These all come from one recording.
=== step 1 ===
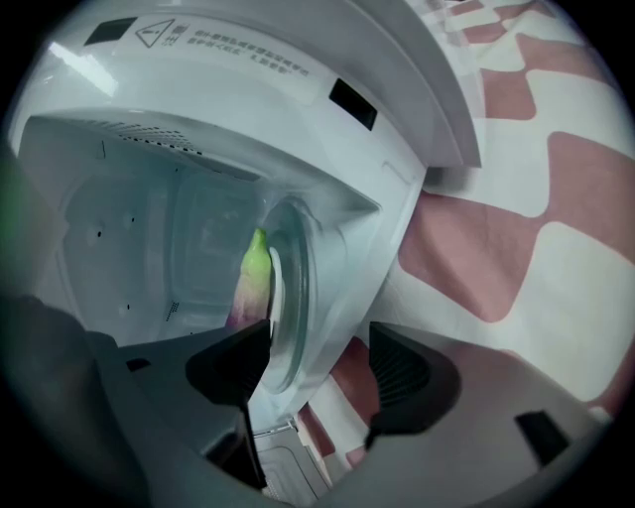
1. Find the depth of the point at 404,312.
Roughly 9.2 centimetres.
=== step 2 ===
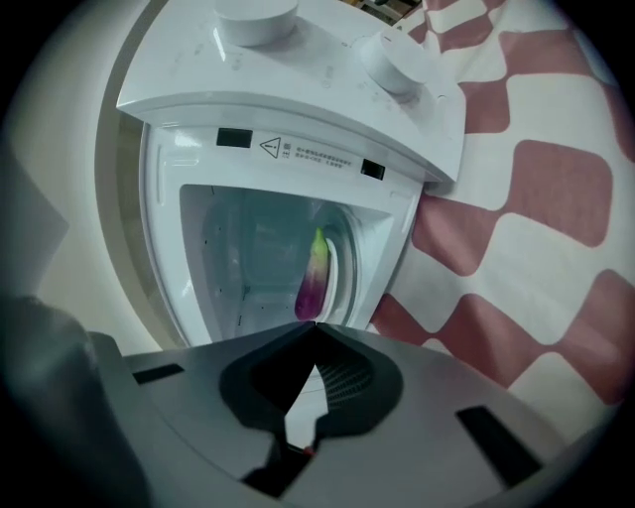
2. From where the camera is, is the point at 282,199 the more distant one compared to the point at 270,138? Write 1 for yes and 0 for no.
1
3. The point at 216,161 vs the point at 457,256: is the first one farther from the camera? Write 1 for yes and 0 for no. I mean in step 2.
0
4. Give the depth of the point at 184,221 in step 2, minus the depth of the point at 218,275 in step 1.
-19.9 centimetres.
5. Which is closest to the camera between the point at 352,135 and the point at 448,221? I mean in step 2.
The point at 352,135.
